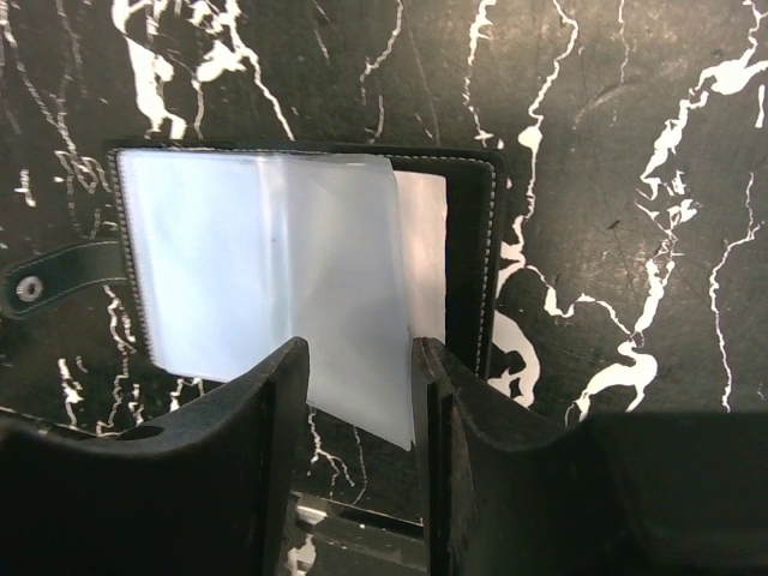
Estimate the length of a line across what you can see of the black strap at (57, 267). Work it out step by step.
Real size ≈ 1.9 cm
Edge pixels: (52, 252), (67, 295)
Size in pixels = √((67 − 52)² + (295 − 252)²) = 46 px
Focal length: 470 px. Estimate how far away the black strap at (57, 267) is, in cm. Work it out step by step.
Distance = focal length × real size / size in pixels = 470 × 1.9 / 46 = 19.4 cm
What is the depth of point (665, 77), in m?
0.138
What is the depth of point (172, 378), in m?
0.226
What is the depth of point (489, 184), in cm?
15.2
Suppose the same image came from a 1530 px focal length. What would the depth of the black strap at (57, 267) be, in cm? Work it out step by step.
Distance = focal length × real size / size in pixels = 1530 × 1.9 / 46 = 63.2 cm
